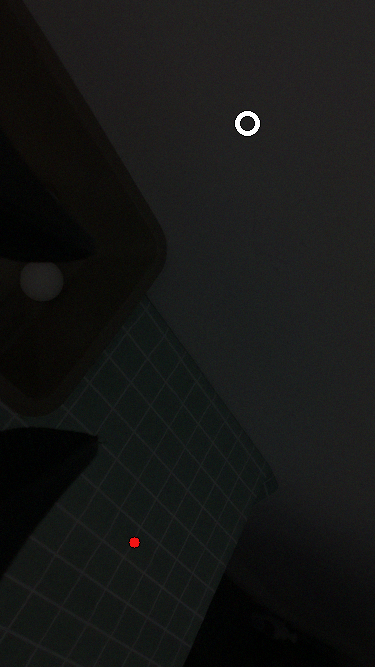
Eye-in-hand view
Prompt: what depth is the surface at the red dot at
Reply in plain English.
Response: 24.1 in, roughly.

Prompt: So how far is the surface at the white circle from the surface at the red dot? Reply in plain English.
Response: Estimated: 20.2 in.

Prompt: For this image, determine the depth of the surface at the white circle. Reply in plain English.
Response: Depth: 13.7 in.

